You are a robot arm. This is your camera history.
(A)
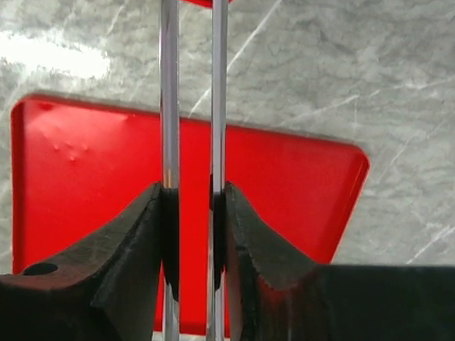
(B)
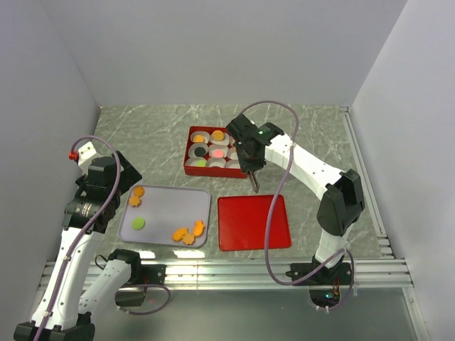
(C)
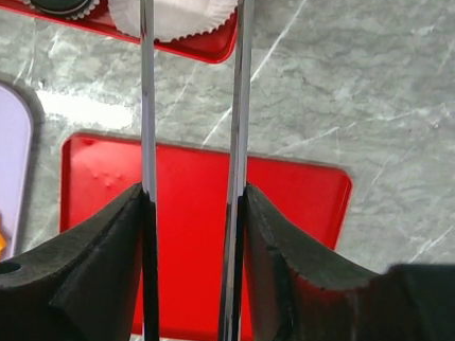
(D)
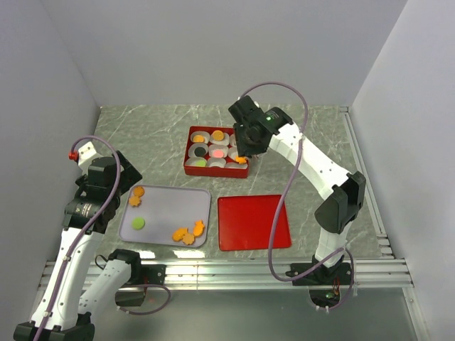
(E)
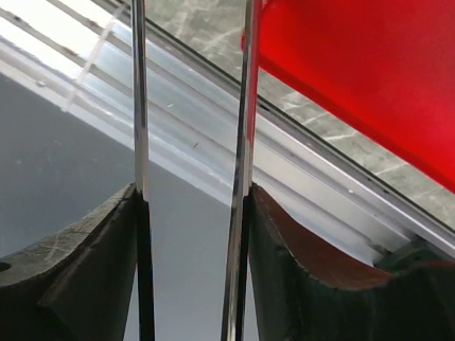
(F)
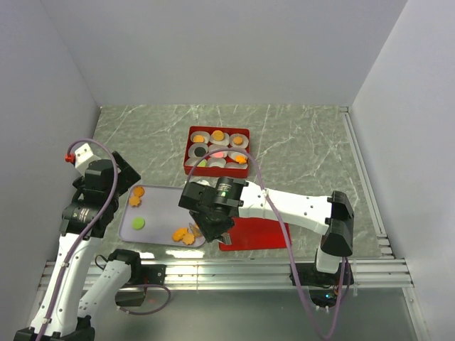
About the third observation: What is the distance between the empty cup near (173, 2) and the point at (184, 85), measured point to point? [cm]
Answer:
6.4
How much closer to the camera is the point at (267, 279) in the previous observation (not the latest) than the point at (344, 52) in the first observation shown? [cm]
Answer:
17.5
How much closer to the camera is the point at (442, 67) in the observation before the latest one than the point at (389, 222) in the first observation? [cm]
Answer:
7.7
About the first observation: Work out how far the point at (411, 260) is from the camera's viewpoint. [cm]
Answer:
36.5
